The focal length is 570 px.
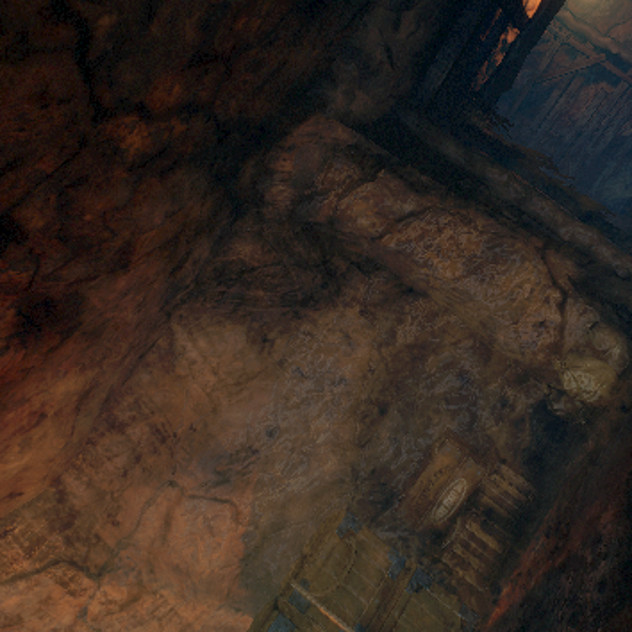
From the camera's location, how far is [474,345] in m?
8.22

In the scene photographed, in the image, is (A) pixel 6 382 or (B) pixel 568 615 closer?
(B) pixel 568 615

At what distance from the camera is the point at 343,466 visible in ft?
28.4

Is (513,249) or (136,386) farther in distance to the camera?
(136,386)

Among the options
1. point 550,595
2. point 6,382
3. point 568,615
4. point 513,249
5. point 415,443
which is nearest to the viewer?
point 568,615

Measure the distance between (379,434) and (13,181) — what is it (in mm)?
6252

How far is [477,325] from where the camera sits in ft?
25.1

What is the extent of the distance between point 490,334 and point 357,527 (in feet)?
9.64

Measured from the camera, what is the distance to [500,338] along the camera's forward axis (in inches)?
288

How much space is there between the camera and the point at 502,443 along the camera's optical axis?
816cm

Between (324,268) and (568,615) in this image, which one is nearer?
(568,615)

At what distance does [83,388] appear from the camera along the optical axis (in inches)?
285

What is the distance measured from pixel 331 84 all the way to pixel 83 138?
379 centimetres

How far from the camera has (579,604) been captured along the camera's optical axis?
4.46 meters

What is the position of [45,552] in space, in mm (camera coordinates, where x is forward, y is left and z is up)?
(7898, 3162, -2786)

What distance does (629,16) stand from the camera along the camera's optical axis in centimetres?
1284

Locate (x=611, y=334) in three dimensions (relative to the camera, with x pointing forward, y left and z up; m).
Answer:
(6.52, -3.59, -0.23)

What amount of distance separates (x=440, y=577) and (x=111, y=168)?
687 centimetres

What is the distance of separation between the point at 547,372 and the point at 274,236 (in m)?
4.05

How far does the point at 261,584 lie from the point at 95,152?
292 inches

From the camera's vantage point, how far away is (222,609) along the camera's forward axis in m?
9.10

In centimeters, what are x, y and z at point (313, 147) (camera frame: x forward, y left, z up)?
(742, 1, 224)

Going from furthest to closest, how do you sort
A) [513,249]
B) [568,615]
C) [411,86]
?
[411,86], [513,249], [568,615]
